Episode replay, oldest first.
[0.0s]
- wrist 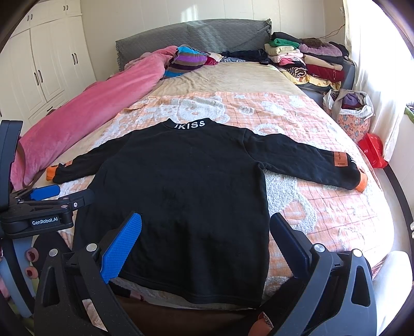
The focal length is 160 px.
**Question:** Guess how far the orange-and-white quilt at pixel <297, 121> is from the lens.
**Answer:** 483mm.

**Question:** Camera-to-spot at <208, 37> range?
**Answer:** 1473mm.

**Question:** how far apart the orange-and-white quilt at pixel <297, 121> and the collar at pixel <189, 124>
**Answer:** 380mm.

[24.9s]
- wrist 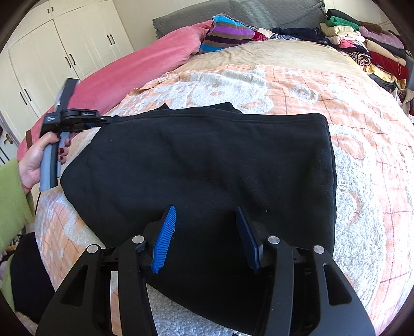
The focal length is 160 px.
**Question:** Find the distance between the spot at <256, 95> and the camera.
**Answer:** 275mm.

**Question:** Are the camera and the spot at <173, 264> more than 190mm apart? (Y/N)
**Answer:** N.

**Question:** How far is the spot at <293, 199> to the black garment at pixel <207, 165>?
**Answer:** 83mm.

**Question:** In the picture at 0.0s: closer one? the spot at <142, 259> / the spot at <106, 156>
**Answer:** The spot at <142, 259>.

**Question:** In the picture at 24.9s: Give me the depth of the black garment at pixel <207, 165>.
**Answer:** 150mm.

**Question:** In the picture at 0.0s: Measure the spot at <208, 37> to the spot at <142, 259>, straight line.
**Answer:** 2198mm.

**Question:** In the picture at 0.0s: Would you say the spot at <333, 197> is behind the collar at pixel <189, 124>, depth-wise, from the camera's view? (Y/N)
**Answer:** N.

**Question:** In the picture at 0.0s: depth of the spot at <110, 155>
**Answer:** 423mm.

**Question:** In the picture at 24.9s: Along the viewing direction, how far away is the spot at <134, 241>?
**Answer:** 71mm.

